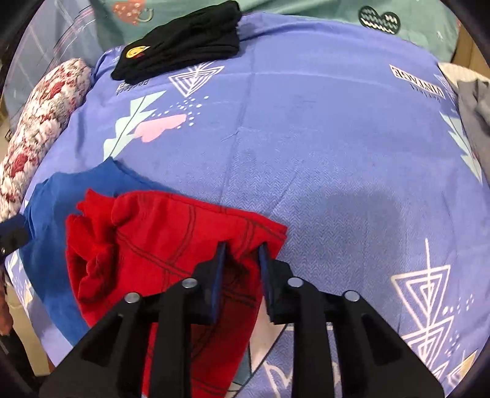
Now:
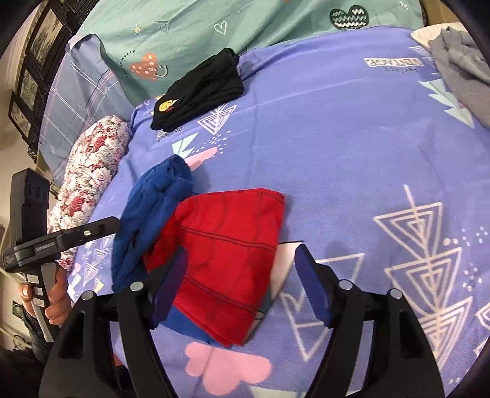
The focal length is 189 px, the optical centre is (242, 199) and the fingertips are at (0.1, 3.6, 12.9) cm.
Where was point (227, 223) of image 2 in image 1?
[190, 250]
